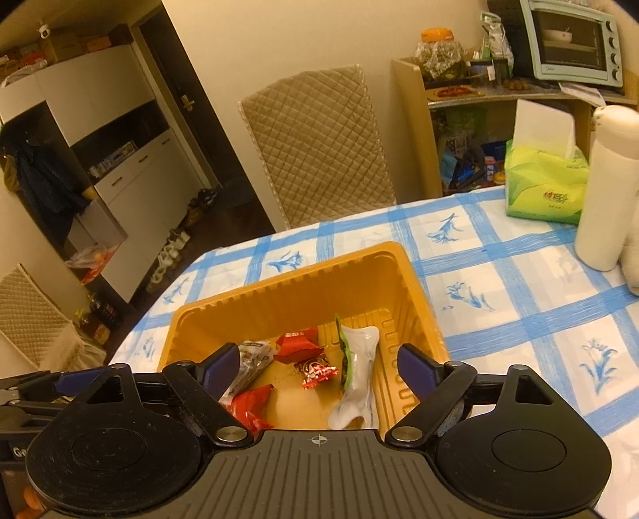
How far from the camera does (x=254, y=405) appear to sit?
0.259m

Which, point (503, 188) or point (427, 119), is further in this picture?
point (427, 119)

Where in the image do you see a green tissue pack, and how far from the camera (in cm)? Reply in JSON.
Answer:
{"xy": [545, 188], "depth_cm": 28.8}

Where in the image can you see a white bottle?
[607,188]

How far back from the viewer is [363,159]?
3.206 feet

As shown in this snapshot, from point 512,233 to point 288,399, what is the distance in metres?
0.340

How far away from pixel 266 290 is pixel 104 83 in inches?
107.11

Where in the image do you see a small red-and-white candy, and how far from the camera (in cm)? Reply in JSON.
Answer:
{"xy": [316, 372], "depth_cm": 26.2}

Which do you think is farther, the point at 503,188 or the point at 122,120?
the point at 122,120

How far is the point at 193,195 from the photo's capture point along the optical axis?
2779 mm

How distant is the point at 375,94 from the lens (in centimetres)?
98.3

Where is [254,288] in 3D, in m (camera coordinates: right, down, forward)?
(-0.069, 0.013, 0.316)

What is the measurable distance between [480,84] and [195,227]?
253.7cm

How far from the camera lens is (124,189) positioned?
1.907m

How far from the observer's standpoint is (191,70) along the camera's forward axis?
2.221 metres

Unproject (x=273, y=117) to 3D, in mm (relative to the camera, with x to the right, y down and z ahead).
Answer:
(-155, -538, 904)

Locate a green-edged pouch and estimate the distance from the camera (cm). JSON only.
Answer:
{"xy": [358, 371], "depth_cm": 25.2}

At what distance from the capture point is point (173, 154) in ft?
8.203

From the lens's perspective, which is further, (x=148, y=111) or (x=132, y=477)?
(x=148, y=111)

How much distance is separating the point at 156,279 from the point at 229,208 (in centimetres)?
96.6

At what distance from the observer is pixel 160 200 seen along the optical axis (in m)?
2.309

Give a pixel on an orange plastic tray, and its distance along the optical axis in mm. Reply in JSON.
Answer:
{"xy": [280, 296], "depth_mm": 317}
